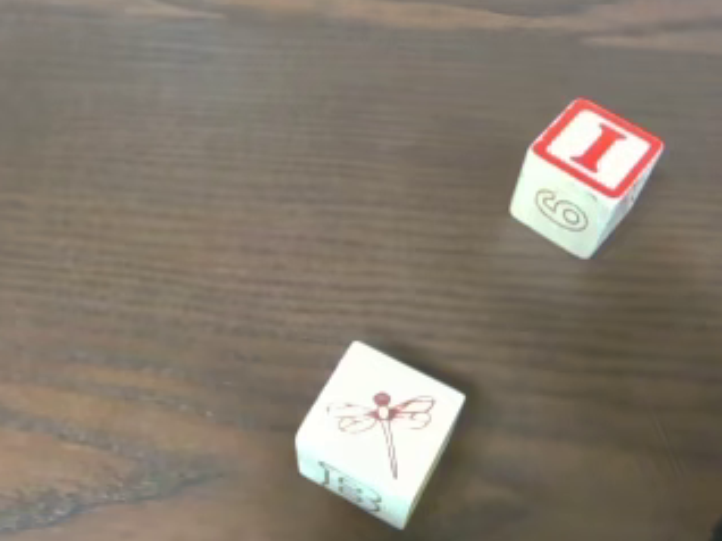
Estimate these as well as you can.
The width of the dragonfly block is 31 millimeters.
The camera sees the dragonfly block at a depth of 169 millimeters.
